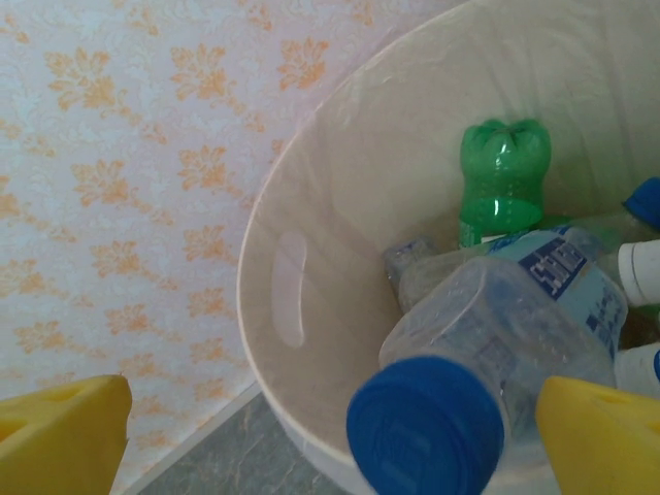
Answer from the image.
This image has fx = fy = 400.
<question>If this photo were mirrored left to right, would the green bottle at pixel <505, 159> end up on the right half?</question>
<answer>No</answer>
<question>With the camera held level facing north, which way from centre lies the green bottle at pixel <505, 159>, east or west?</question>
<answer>East</answer>
